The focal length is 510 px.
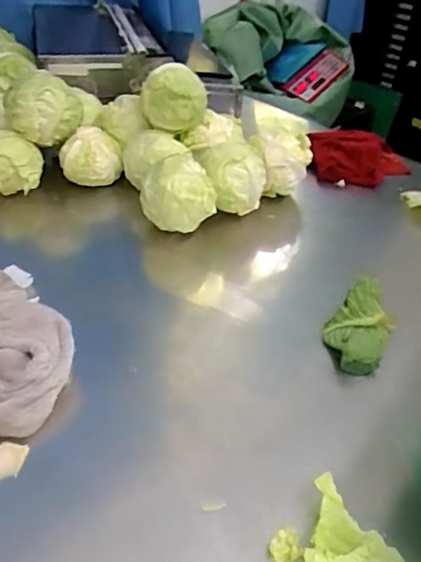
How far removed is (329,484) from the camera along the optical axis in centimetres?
46.4

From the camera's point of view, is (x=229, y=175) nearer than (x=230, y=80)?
Yes

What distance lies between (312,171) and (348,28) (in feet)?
5.56

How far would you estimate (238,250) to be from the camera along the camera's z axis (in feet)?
2.88

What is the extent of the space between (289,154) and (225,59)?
1.05 m

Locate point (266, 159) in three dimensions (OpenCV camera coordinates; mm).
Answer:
(96, -209, 882)

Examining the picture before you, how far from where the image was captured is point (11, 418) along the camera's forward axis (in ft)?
1.66

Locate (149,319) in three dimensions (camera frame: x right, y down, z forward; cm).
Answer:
(-9.0, 5.6, 75.0)

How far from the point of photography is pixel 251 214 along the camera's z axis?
88.5 centimetres

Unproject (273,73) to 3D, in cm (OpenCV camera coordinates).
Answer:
(22.3, -73.2, 181.2)

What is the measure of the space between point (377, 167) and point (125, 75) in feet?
1.86

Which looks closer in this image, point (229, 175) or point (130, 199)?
point (229, 175)

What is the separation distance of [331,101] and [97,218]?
127.2 centimetres

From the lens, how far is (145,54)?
1093 millimetres

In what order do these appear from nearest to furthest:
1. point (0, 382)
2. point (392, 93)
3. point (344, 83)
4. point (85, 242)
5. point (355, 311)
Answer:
point (0, 382), point (355, 311), point (85, 242), point (344, 83), point (392, 93)

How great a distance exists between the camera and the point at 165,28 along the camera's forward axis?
4.834 ft

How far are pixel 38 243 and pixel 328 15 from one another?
1.93 m

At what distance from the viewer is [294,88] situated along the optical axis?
182.6 cm

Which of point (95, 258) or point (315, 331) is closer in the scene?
point (315, 331)

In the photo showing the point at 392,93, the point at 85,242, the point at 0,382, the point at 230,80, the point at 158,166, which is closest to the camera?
the point at 0,382

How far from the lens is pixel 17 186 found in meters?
0.86

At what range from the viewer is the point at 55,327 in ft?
1.85

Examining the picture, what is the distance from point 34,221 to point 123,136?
0.775ft
